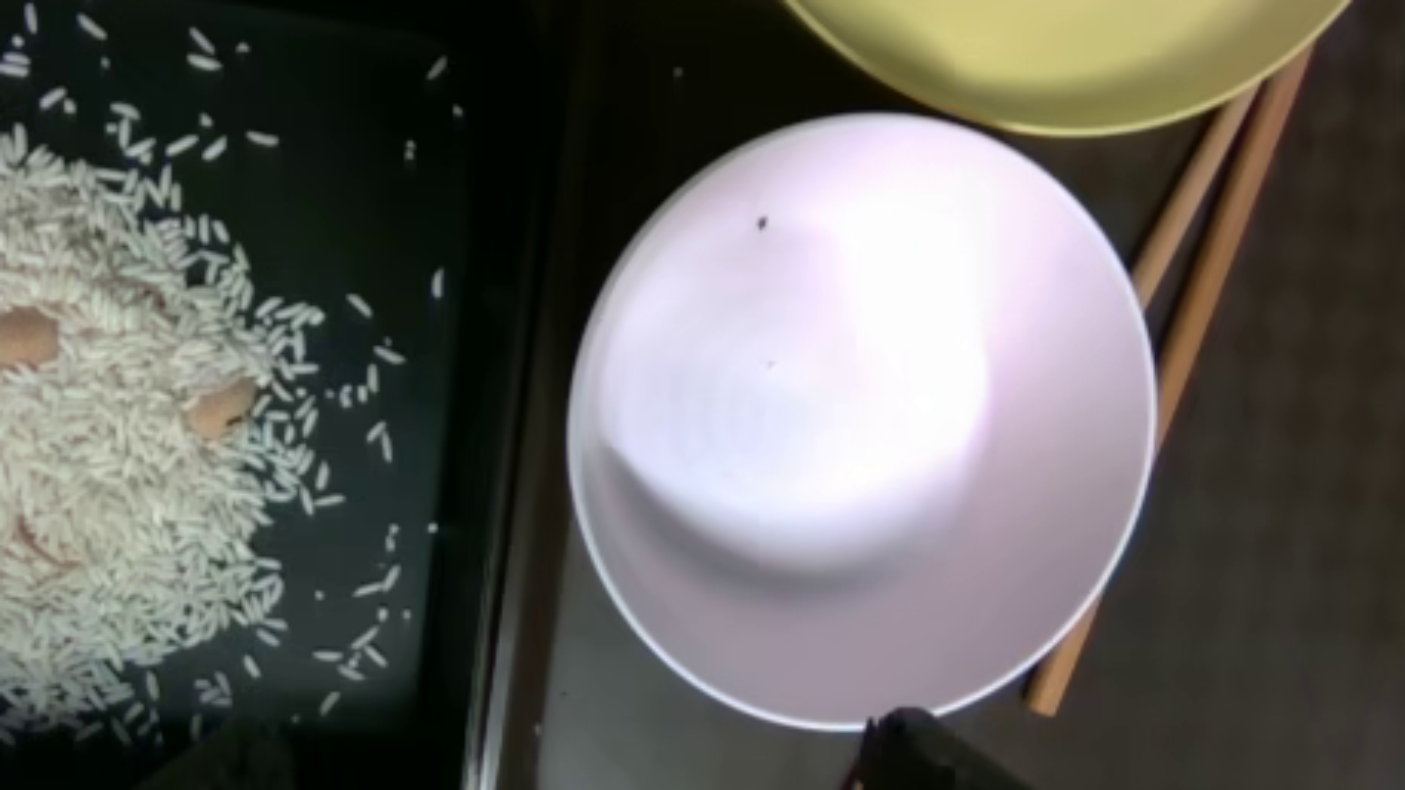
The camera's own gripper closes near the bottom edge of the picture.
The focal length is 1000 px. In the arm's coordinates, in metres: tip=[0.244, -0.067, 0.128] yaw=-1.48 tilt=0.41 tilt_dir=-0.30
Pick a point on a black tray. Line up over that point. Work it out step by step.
Black tray: pixel (1293, 736)
Where the gripper would land: (477, 526)
Gap right in the picture ≈ 0.221 m
Gap up in the picture ≈ -0.066 m
Picture right, in the arm's axes = (cos(yaw), sin(yaw)) = (cos(-1.48), sin(-1.48)) = (0.091, -0.996)
Picture up, in the arm's axes = (-sin(yaw), cos(yaw)) = (0.996, 0.091)
Move = gap right × picture right + gap up × picture up = 0.221 × (0.091, -0.996) + (-0.066) × (0.996, 0.091) = (-0.046, -0.226) m
New position = tip + move = (0.244, -0.067) + (-0.046, -0.226) = (0.198, -0.293) m
Distance to move = √((-0.046)² + (-0.226)²) = 0.231 m
Lined up already (within 0.02 m)? 0.231 ≥ 0.02, so no
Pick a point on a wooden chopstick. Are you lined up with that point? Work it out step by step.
Wooden chopstick: pixel (1253, 160)
Where the gripper would land: (477, 526)
Gap right in the picture ≈ 0.192 m
Gap up in the picture ≈ 0.085 m
Picture right, in the arm's axes = (cos(yaw), sin(yaw)) = (cos(-1.48), sin(-1.48)) = (0.091, -0.996)
Picture up, in the arm's axes = (-sin(yaw), cos(yaw)) = (0.996, 0.091)
Move = gap right × picture right + gap up × picture up = 0.192 × (0.091, -0.996) + 0.085 × (0.996, 0.091) = (0.102, -0.183) m
New position = tip + move = (0.244, -0.067) + (0.102, -0.183) = (0.346, -0.250) m
Distance to move = √(0.102² + (-0.183)²) = 0.210 m
Lined up (within 0.02 m)? 0.210 ≥ 0.02, so no
